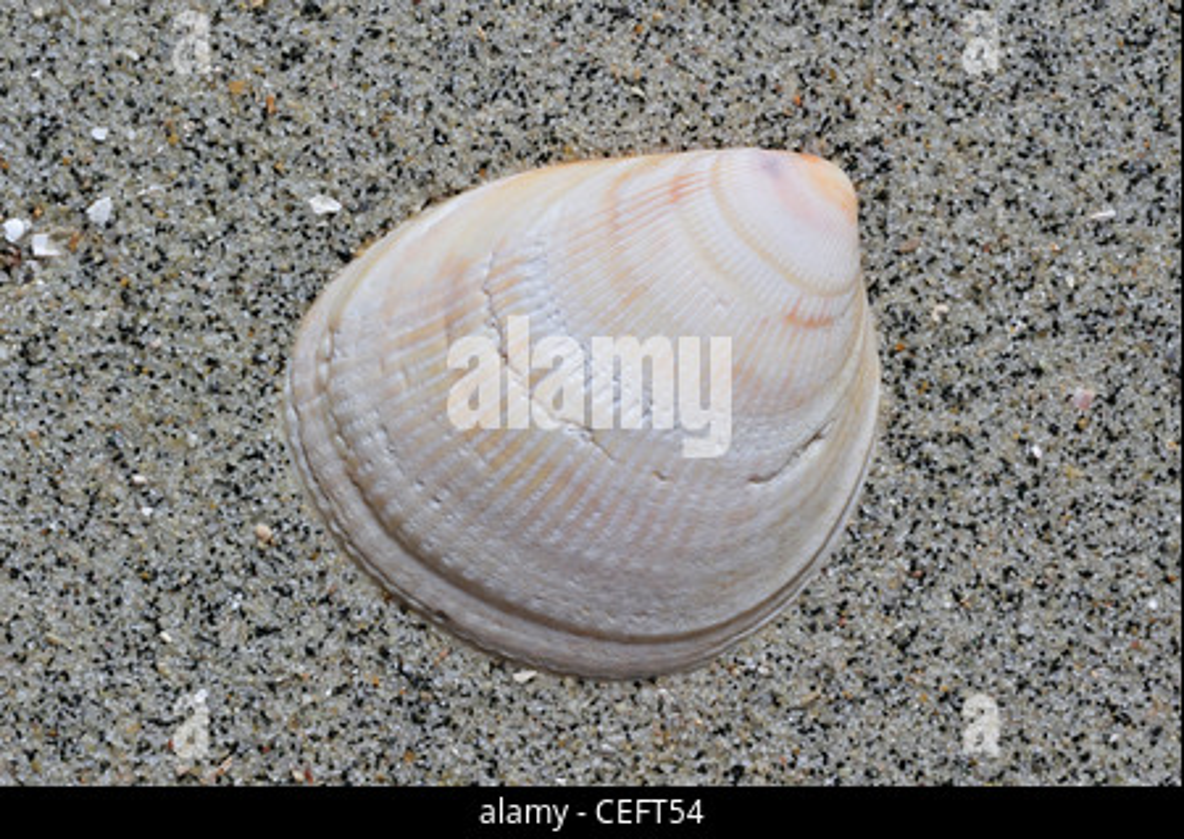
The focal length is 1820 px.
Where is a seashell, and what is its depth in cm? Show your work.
Position in the image: (543, 451)
Edge pixels: (317, 503), (869, 314)
Size in pixels = √((869 - 317)² + (503 - 314)²) = 583 px
True size ≈ 3.9 cm
Depth = focal length × true size / size in pixels = 1820 × 3.9 / 583 = 12.2 cm
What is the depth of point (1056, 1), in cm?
13.2
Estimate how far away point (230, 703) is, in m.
0.126
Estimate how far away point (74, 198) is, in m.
0.125
